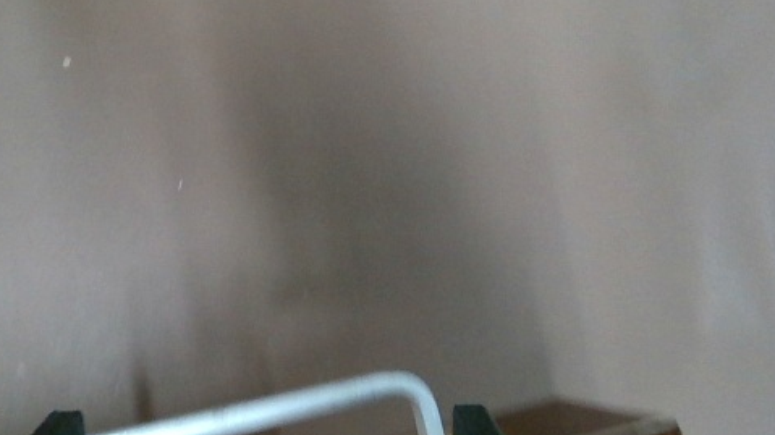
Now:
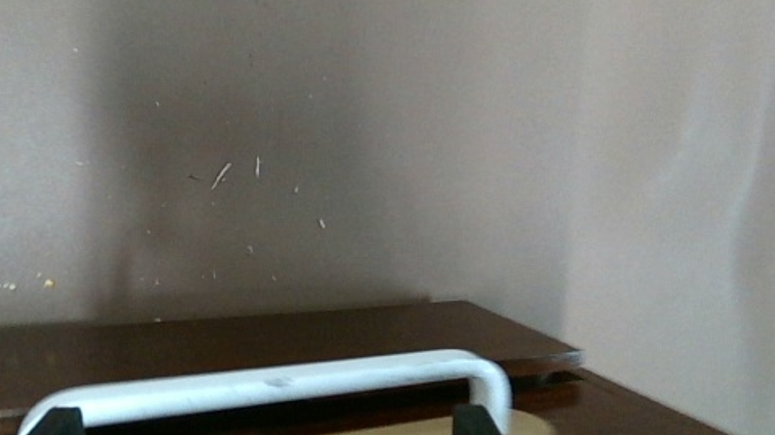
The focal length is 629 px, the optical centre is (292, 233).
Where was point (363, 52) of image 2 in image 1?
[362, 338]
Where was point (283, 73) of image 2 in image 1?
[295, 374]
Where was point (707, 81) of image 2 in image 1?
[715, 275]
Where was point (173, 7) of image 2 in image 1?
[193, 343]
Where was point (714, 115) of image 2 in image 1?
[733, 305]
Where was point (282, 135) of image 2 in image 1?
[303, 427]
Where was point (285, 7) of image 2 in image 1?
[286, 319]
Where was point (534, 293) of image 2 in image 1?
out of view
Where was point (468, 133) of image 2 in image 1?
[478, 385]
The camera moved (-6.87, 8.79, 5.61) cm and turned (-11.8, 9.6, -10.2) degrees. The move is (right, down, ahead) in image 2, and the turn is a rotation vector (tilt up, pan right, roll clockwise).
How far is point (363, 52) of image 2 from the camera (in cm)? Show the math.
Same point in image 1: (362, 338)
Lens distortion: small
Without the rotation = (362, 338) rotated by (11.8, -9.6, 10.2) degrees = (248, 209)
Shift in y = 209 − 52 = 157 px
Pixels from centre = 209 − 233 = -24 px
Depth = (focal length × move down − pixels from centre × move ahead) / shift = (629 × 8.79 − (-24) × 5.61) / 157 = (5528.91 − (-134.64)) / 157 = 5663.55 / 157 = 36.1 cm
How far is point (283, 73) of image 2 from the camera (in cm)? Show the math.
Same point in image 1: (295, 374)
Lens distortion: small
Without the rotation = (295, 374) rotated by (11.8, -9.6, 10.2) degrees = (177, 233)
Shift in y = 233 − 73 = 160 px
Pixels from centre = 233 − 233 = 0 px
Depth = (focal length × move down − pixels from centre × move ahead) / shift = (629 × 8.79 − 0 × 5.61) / 160 = (5528.91 − 0) / 160 = 5528.91 / 160 = 34.6 cm
